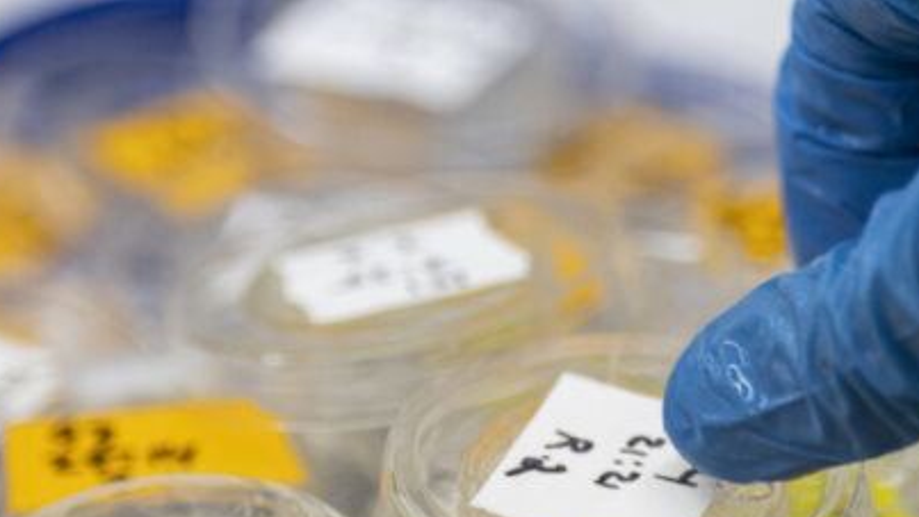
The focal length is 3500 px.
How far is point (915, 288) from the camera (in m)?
0.393
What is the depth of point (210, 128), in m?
0.605
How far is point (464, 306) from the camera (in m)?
0.484
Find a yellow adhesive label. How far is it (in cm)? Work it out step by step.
Position in the image: (142, 449)
Edges: (5, 461), (288, 436)
Span in pixels = sqrt((288 - 5)^2 + (461 - 436)^2) = 284 px
Real span ≈ 3.9 cm
Distance from the camera = focal length * real span / span in pixels = 3500 * 3.9 / 284 = 48.1 cm
